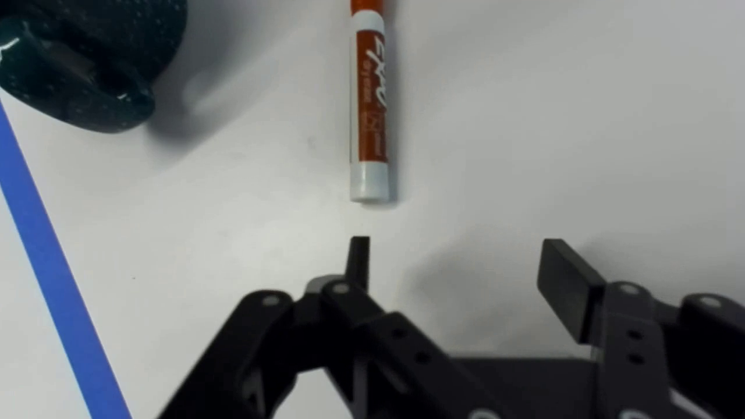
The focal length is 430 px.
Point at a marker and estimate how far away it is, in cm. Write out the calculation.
Position in the image: (368, 155)
Edge pixels: (351, 101), (385, 101)
Size in the image = 385 − 351 = 34 px
Actual size ≈ 1.6 cm
Distance = focal length × actual size ÷ size in the image = 430 × 1.6 ÷ 34 = 20.2 cm
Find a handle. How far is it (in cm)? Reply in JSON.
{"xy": [71, 82], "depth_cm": 18.2}
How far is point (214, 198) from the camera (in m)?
0.232
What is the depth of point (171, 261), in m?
0.234
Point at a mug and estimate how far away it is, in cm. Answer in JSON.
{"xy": [86, 48], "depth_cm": 20.0}
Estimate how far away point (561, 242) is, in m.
0.155
